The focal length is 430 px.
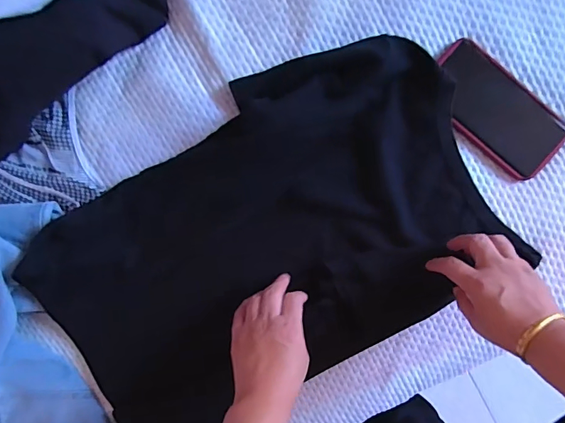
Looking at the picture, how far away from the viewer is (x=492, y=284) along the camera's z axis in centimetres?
41.4

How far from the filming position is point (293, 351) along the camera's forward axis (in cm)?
42.3

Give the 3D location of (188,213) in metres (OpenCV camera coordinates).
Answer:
(-0.117, 0.006, 0.547)

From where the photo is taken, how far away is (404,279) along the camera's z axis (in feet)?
1.646

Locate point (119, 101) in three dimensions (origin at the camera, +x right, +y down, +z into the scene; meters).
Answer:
(-0.193, -0.126, 0.539)

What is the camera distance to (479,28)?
1.704ft

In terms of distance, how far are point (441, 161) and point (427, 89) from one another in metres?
0.082

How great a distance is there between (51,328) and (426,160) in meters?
0.521

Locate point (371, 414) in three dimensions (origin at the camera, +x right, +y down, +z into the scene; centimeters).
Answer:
(11.9, 27.1, 53.2)

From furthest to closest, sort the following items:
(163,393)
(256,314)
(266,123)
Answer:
1. (163,393)
2. (266,123)
3. (256,314)

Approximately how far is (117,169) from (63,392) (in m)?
0.306

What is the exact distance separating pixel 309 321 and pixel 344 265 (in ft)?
0.272

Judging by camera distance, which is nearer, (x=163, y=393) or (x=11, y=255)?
(x=11, y=255)

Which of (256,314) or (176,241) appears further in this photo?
(176,241)

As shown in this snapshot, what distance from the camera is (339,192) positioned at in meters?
0.511

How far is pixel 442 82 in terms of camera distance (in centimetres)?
48.8

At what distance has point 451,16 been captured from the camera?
1.699 feet

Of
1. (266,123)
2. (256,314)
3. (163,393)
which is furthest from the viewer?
(163,393)

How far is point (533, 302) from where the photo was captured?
400mm

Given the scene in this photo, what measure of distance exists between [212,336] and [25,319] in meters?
0.235

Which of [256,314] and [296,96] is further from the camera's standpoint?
[296,96]

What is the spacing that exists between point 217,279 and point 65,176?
0.723 feet

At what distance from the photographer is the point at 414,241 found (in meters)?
0.504
